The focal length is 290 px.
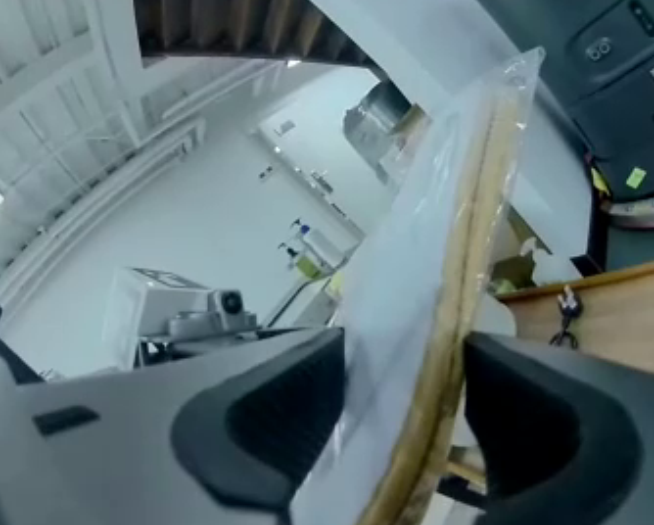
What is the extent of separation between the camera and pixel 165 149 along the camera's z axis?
2.83m

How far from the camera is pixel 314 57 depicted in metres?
2.25

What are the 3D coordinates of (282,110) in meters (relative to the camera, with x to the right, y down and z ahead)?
(-0.637, -1.893, 3.539)

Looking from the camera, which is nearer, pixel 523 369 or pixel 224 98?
pixel 523 369

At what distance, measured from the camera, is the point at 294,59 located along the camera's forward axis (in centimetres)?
222.9

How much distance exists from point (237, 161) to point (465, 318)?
3649 mm

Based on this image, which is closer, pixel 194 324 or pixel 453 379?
pixel 453 379

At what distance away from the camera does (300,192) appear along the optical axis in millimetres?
3481

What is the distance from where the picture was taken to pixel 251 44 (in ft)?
6.65

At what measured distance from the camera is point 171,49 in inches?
71.92

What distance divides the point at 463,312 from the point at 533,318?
16.33 inches

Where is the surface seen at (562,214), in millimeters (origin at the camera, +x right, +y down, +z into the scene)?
(626, -104, 627)

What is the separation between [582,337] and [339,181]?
11.309ft

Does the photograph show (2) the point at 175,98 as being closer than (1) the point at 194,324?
No

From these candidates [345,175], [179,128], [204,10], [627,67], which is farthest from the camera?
[345,175]

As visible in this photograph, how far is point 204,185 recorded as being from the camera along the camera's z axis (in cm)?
325.4

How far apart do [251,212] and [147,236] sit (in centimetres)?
112.7

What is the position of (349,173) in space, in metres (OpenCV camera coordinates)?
(0.253, -1.095, 3.578)

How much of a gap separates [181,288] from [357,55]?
2.92m

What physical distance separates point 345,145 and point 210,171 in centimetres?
165.1

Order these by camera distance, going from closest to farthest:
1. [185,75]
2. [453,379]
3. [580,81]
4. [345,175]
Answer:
[453,379]
[580,81]
[185,75]
[345,175]

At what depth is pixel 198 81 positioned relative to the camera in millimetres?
2536

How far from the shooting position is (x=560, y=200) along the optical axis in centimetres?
63.5
